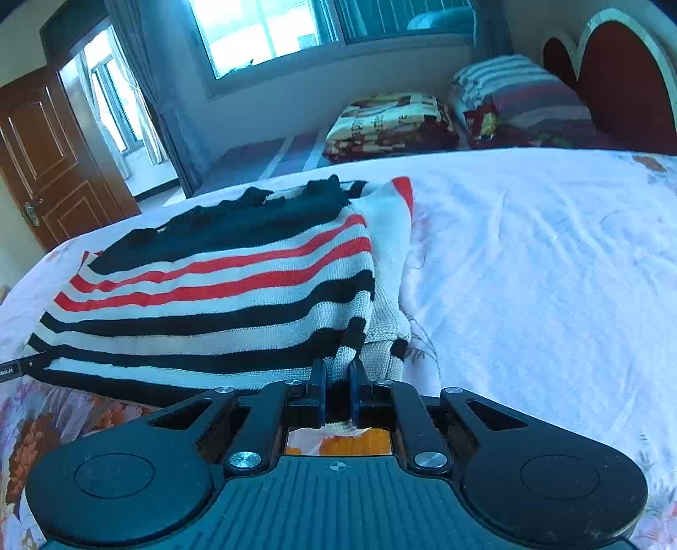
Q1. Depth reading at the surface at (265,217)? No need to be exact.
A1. Maybe 317 mm.

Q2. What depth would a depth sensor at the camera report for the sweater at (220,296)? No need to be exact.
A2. 238 mm or so.

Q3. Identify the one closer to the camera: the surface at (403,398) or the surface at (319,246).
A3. Looks like the surface at (403,398).

